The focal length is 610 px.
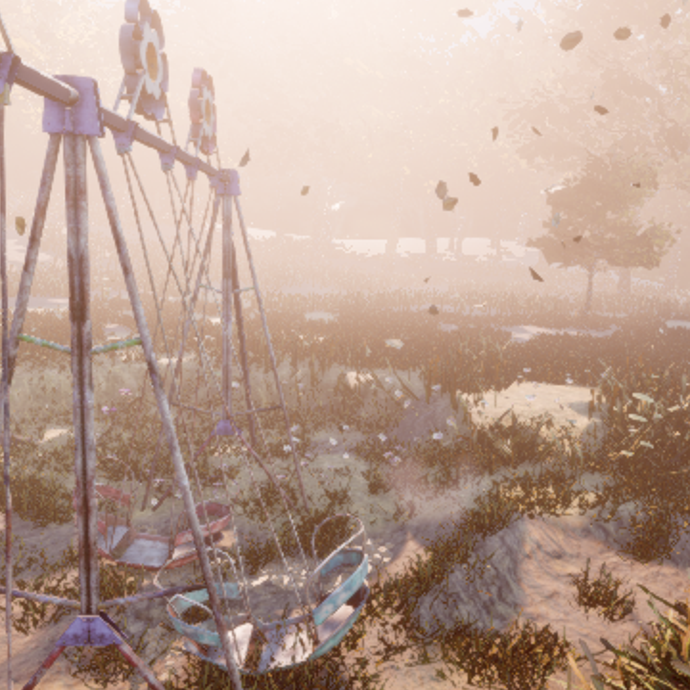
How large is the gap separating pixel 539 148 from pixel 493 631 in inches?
1560

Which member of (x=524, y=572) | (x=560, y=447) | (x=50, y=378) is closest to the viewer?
(x=524, y=572)

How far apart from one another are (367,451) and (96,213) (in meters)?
60.5

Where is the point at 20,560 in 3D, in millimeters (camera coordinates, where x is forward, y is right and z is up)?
(9964, -4948, -3336)

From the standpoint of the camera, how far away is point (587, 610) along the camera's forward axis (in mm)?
8810

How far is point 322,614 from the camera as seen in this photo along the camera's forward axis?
696 cm

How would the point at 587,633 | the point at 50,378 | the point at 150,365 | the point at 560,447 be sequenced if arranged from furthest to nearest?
the point at 50,378, the point at 560,447, the point at 587,633, the point at 150,365

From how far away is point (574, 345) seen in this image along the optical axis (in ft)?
78.5

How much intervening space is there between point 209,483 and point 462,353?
10103 mm

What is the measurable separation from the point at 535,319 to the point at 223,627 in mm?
30830

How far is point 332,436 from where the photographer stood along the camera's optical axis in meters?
16.5

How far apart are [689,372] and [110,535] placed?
692 inches

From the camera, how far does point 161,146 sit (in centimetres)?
694

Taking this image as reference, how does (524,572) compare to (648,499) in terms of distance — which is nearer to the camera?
(524,572)

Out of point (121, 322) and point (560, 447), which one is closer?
point (560, 447)

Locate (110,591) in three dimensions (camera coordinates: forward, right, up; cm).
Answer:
(902, -327, -350)

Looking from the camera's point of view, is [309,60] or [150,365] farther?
[309,60]

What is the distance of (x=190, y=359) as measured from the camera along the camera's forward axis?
66.4 ft

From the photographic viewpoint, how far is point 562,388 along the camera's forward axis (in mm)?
18178

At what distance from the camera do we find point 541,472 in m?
12.2

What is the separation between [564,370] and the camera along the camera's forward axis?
19.1 m

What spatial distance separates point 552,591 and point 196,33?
2426 inches

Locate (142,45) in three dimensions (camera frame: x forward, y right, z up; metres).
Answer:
(6.21, -1.94, 2.93)
